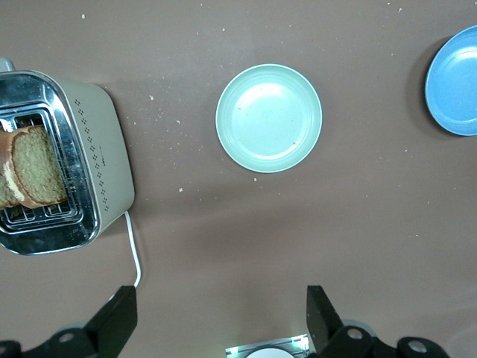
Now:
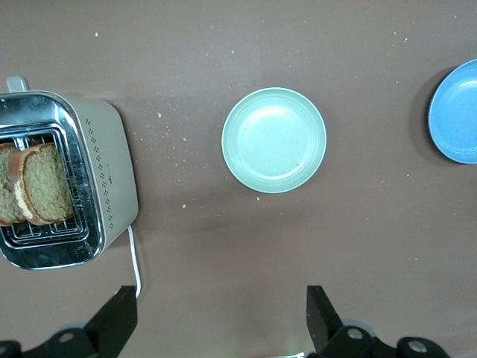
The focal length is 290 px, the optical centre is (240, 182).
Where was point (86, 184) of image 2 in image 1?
[77, 165]
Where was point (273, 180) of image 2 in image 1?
[269, 160]
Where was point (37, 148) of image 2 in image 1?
[26, 129]
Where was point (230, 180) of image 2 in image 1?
[226, 161]
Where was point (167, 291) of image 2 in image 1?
[167, 277]
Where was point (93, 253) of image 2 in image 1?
[89, 235]
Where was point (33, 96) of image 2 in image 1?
[18, 75]
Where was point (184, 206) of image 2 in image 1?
[181, 190]
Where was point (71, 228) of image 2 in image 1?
[65, 211]
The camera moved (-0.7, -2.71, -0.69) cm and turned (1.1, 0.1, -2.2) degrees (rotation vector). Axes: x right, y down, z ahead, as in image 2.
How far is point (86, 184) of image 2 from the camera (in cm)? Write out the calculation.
Match in image 1: (77, 165)
Lens distortion: small
Corrected for the turn = (77, 165) rotated by (-1.1, -0.1, 2.2) degrees = (77, 164)
Shift in y = 164 - 184 = -20 px
Pixels from centre = 164 - 182 = -18 px
Depth = (focal length * move down - pixels from centre * move ahead) / shift = (290 * (-2.71) - (-18) * (-0.69)) / (-20) = (-785.9 - 12.42) / (-20) = -798.32 / (-20) = 39.9 cm
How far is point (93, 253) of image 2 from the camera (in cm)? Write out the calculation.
Match in image 1: (89, 235)
Lens distortion: small
Corrected for the turn = (89, 235) rotated by (-1.1, -0.1, 2.2) degrees = (86, 235)
Shift in y = 235 - 253 = -18 px
Pixels from centre = 235 - 182 = 53 px
Depth = (focal length * move down - pixels from centre * move ahead) / shift = (290 * (-2.71) - 53 * (-0.69)) / (-18) = (-785.9 - (-36.57)) / (-18) = -749.33 / (-18) = 41.6 cm
